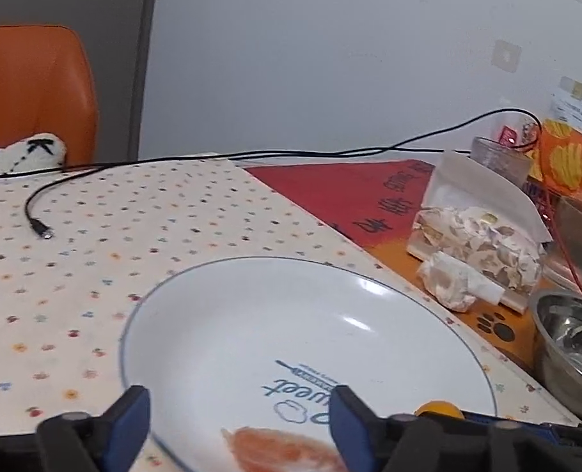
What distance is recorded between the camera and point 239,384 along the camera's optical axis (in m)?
0.260

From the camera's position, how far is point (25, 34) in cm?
74.8

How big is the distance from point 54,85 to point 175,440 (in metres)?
0.759

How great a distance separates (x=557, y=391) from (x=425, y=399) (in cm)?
12.3

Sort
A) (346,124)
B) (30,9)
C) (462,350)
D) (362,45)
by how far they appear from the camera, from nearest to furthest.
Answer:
(462,350) → (362,45) → (346,124) → (30,9)

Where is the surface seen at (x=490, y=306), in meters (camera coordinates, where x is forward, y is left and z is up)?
(0.430, -0.194, -0.064)

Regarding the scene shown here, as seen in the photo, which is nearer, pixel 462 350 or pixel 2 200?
pixel 462 350

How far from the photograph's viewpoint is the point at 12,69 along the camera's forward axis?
0.734 metres

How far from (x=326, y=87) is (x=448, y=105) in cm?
32.7

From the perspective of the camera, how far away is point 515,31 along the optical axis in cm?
74.9

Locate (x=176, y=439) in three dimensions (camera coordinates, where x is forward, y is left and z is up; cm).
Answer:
(19.0, 4.9, -8.9)

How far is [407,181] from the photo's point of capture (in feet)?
2.471

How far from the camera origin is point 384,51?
3.187ft

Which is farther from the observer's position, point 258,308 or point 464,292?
point 464,292

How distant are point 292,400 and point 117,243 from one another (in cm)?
20.6

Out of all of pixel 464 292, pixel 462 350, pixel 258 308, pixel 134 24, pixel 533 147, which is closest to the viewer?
pixel 462 350

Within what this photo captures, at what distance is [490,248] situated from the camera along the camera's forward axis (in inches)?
16.95

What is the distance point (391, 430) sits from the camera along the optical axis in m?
0.108

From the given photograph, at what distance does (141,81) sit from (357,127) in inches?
41.66

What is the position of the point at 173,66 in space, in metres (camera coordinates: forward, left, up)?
(1.577, 0.400, 0.607)

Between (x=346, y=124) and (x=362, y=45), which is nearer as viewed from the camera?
(x=362, y=45)

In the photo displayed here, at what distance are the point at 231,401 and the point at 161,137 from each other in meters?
1.580

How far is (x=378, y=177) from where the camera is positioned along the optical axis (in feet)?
2.394
